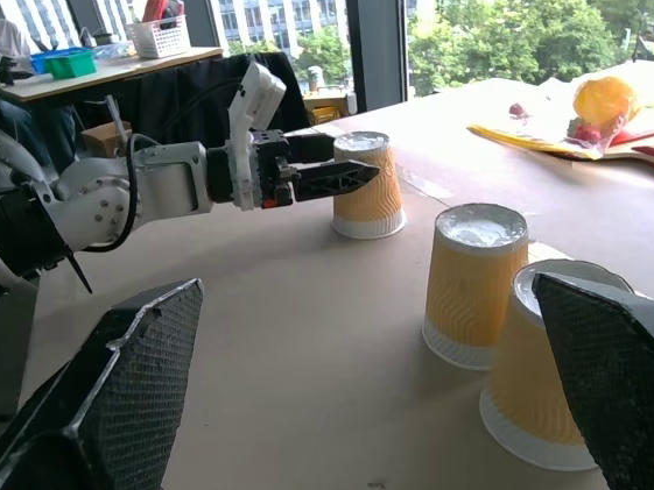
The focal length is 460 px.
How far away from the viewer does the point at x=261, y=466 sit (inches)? Maybe 10.0 inches.
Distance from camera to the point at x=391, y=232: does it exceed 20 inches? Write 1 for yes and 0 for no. 0
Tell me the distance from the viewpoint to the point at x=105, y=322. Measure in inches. 2.9 inches or so.
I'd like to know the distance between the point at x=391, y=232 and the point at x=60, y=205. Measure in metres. Roughly 0.276 metres.
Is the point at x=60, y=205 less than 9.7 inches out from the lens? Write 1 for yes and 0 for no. 0
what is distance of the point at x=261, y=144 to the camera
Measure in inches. Approximately 14.4 inches.
